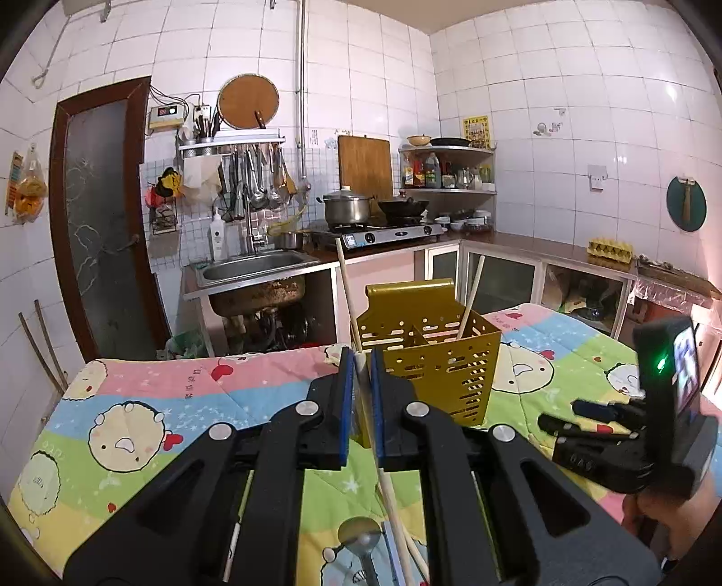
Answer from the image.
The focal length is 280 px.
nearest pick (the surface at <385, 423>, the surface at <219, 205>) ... surface at <385, 423>
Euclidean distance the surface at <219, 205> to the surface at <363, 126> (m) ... 1.1
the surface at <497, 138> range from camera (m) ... 1.7
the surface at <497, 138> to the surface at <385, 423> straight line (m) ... 2.3
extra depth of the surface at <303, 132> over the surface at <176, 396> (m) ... 1.1
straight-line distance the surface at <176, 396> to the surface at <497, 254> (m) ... 1.6
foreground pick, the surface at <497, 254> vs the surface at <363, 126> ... surface at <497, 254>
